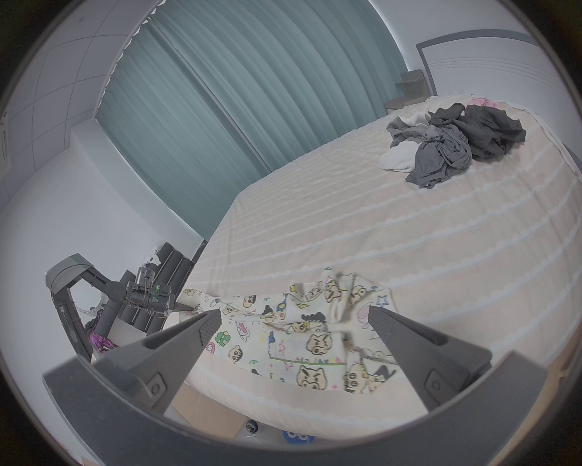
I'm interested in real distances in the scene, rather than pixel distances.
**Question:** how far is it pixel (x=311, y=111) to pixel (x=377, y=265)
**Answer:** 57.4 in

**Question:** how far is it pixel (x=269, y=130) to pixel (x=261, y=192)
**Answer:** 28.3 in

**Question:** how far is it pixel (x=238, y=132) to pixel (x=417, y=272)
**Answer:** 67.5 in

**Question:** Depth estimate for pixel (x=269, y=130), please.
**Answer:** 52.1 in

**Question:** Camera distance of pixel (x=377, y=265)?
**Answer:** 11.6 in

